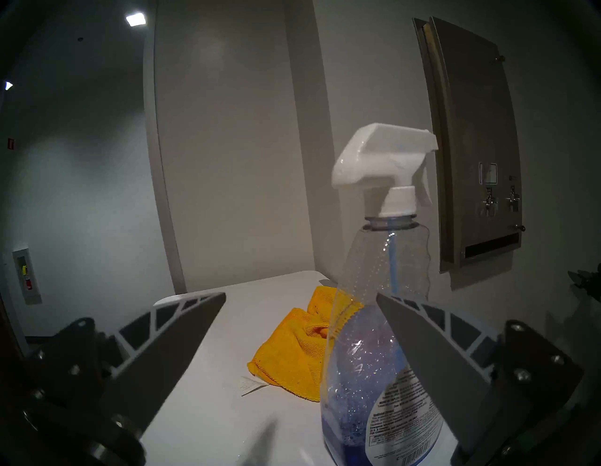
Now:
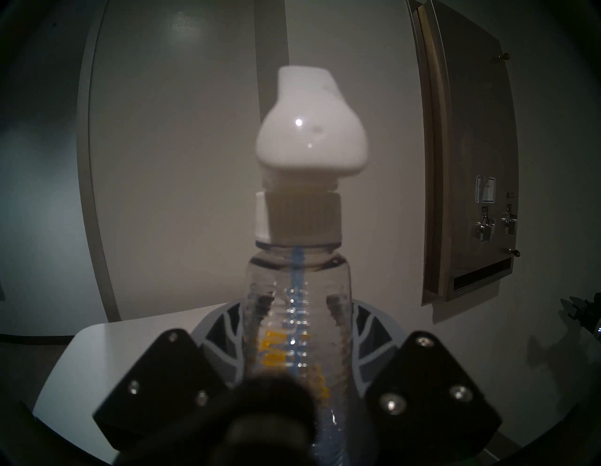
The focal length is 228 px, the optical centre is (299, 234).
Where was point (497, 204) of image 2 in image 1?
[500, 185]
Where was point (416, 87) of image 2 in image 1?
[425, 94]
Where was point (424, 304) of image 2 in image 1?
[442, 272]
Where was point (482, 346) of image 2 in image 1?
[500, 317]
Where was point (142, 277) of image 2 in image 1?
[207, 258]
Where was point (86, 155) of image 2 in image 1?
[158, 160]
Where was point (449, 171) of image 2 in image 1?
[454, 159]
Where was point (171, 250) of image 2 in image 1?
[231, 235]
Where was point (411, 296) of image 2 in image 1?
[430, 264]
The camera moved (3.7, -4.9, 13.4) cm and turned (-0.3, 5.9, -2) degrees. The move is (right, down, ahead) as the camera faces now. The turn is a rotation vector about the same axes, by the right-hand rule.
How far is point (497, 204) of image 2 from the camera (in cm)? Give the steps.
Same point in image 1: (500, 185)
Lens distortion: too large to triangulate
Depth by eye ~ 48.1 cm
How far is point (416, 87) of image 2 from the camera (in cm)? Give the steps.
Same point in image 1: (425, 94)
Lens distortion: too large to triangulate
Depth by eye ~ 41.9 cm
